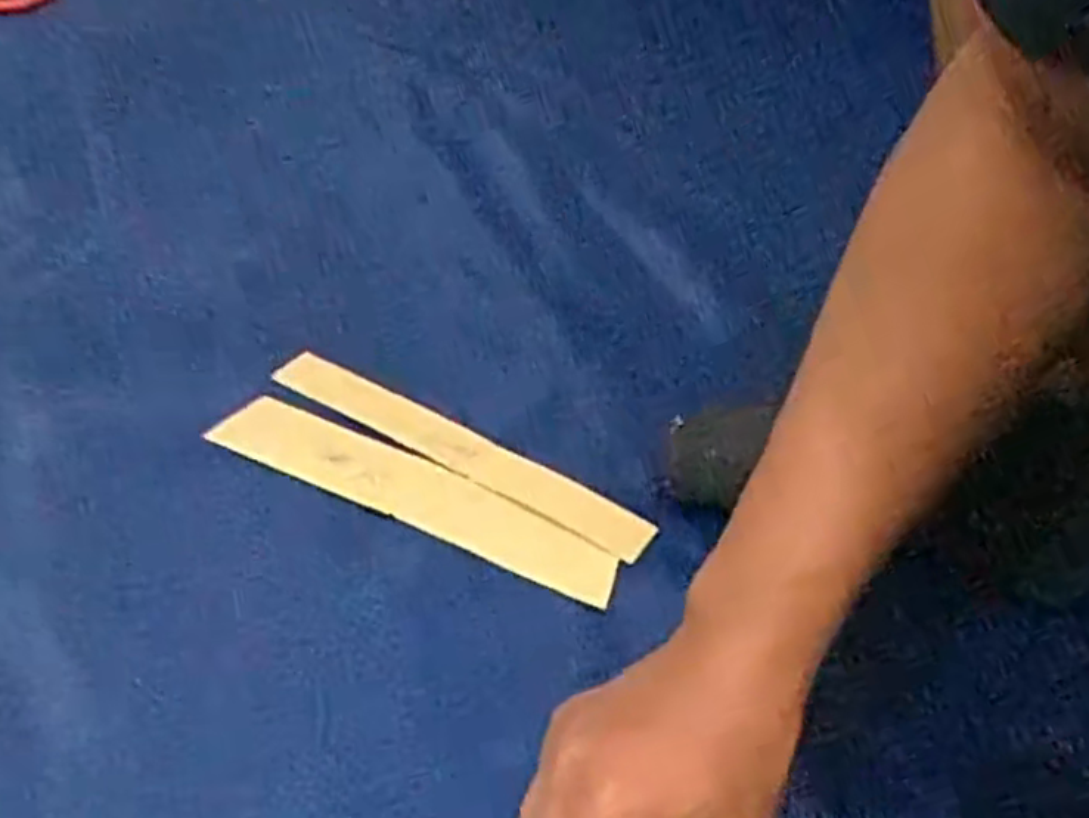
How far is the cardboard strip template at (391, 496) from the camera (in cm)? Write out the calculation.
Opposite edges: (232, 413), (614, 579)
Real span ≈ 22.9 cm
Apparent span = √((614 - 232)² + (579 - 413)²) = 417 px
Focal length ≈ 980 px
Distance = focal length · real span / apparent span = 980 · 22.9 / 417 = 53.8 cm
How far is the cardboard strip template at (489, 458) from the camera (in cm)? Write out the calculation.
Opposite edges: (288, 361), (647, 546)
Real span ≈ 23.2 cm
Apparent span = √((647 - 288)² + (546 - 361)²) = 404 px
Distance = focal length · real span / apparent span = 980 · 23.2 / 404 = 56.3 cm
